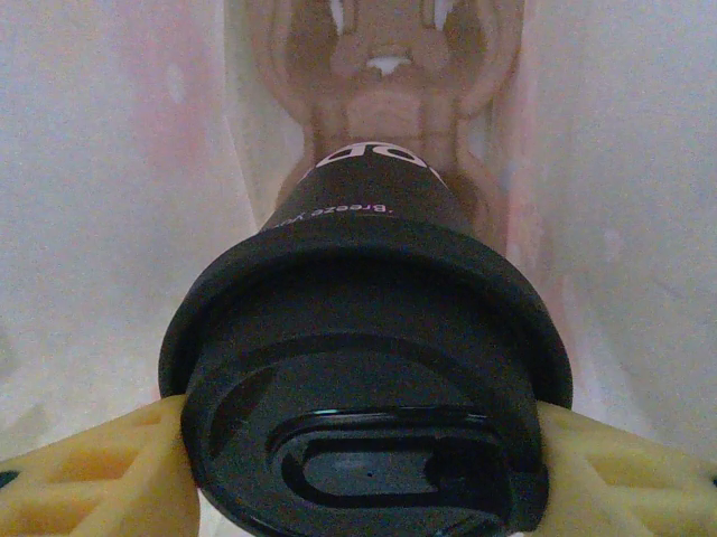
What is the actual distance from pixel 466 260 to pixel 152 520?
67 millimetres

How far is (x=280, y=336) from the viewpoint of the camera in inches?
2.76

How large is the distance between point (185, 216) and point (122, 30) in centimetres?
9.7

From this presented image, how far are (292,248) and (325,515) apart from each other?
2.14 inches

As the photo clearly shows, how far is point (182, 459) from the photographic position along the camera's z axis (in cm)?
7.9

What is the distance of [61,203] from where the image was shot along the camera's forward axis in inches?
10.01

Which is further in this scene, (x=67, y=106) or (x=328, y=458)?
(x=67, y=106)

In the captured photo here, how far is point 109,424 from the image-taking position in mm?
79

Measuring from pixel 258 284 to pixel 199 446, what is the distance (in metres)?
0.032

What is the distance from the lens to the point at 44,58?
22.2 cm

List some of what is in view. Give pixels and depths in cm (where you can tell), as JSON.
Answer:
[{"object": "takeout coffee", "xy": [370, 369], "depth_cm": 7.2}, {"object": "brown cardboard carrier", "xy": [387, 101]}]

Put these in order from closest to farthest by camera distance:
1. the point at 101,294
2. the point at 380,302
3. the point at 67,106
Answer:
the point at 380,302
the point at 67,106
the point at 101,294

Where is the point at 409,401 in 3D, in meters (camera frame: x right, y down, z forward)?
(0.009, 0.023, 0.075)

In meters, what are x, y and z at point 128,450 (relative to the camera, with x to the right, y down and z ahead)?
(-0.037, 0.030, 0.071)

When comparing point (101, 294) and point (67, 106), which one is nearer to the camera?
point (67, 106)

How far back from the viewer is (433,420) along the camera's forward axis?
74mm

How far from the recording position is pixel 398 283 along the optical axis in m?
0.078

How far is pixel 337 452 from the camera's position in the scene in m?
0.080
